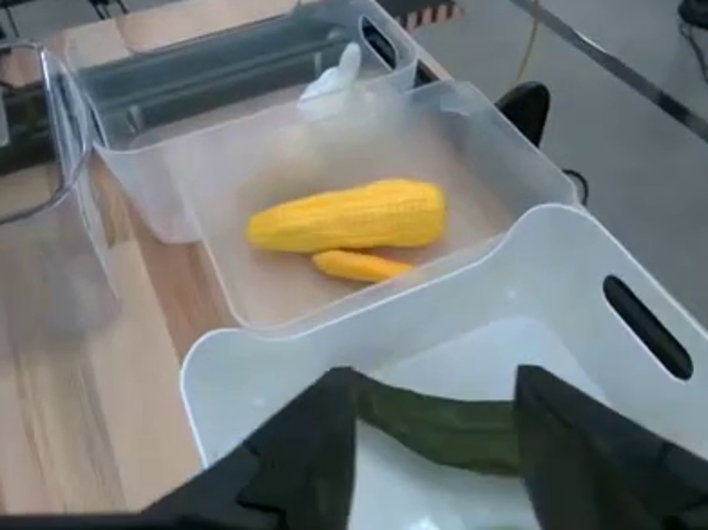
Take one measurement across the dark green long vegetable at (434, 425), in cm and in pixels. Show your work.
Real span ~ 2.7 cm
Endpoints: (428, 459), (440, 398)
Span in pixels = sqrt((440 - 428)**2 + (459 - 398)**2) = 62 px
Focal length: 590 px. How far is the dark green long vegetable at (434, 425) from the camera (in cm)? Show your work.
Distance from the camera = focal length * real span / span in pixels = 590 * 2.7 / 62 = 25.7 cm
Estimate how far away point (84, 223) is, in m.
0.283
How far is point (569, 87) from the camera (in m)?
1.964
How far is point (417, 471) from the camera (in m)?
0.283
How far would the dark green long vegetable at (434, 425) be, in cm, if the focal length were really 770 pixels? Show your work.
Distance from the camera = focal length * real span / span in pixels = 770 * 2.7 / 62 = 33.5 cm
